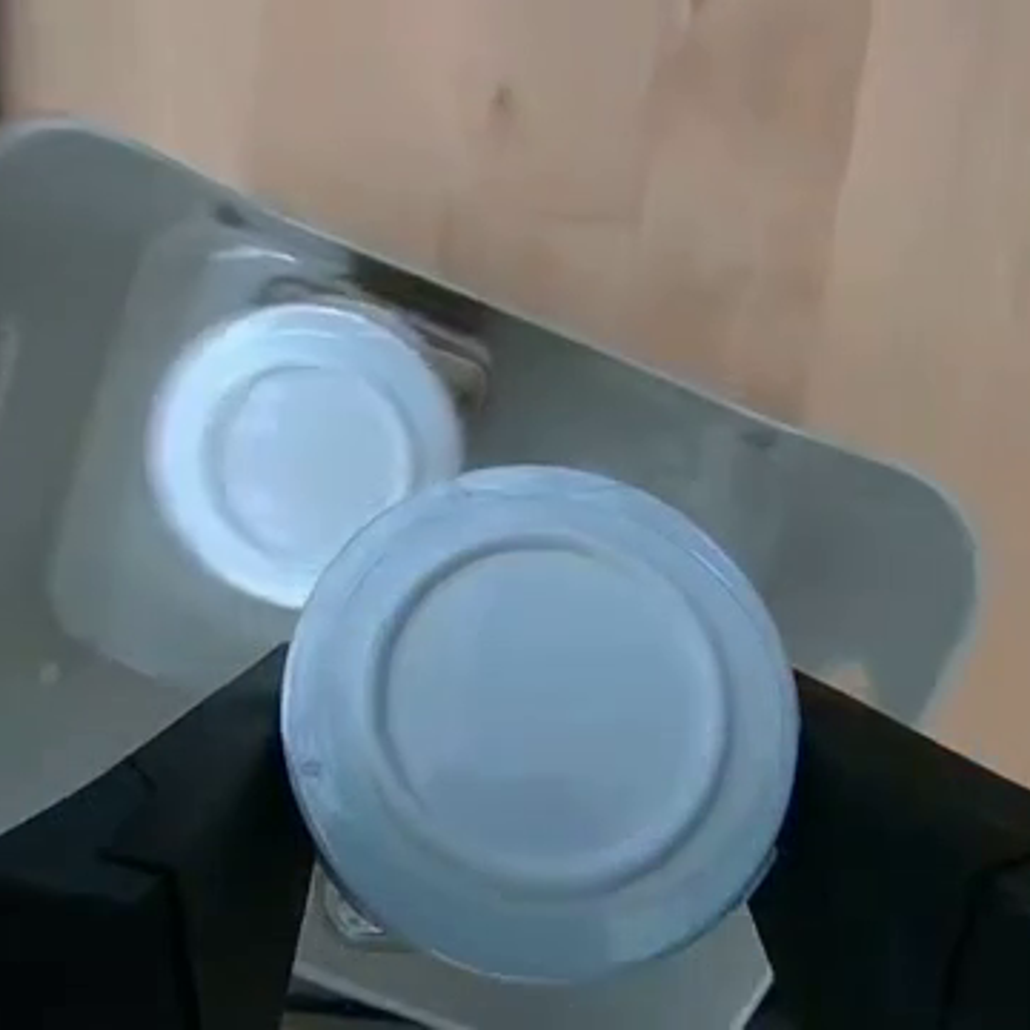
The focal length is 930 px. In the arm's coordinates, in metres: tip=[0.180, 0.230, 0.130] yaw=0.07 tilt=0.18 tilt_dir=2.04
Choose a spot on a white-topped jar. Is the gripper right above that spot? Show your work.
White-topped jar: at (536, 713)
Spot straight below the gripper: (525, 686)
Gap right in the picture ≈ 0.001 m
Gap up in the picture ≈ 0.009 m (measured parallel to the ground, though from here the point appears below the landing spot)
Picture right, in the arm's axes = (cos(yaw), sin(yaw)) = (cos(0.07), sin(0.07)) = (0.998, 0.070)
Picture up, in the arm's axes = (-sin(yaw), cos(yaw)) = (-0.070, 0.998)
Move = gap right × picture right + gap up × picture up = 0.001 × (0.998, 0.070) + 0.009 × (-0.070, 0.998) = (0.000, 0.009) m
Target = tip + move = (0.180, 0.230) + (0.000, 0.009) = (0.180, 0.239) m
Length of the move = √(0.000² + 0.009²) = 0.009 m
Lined up (within 0.02 m)? 0.009 < 0.02, so yes
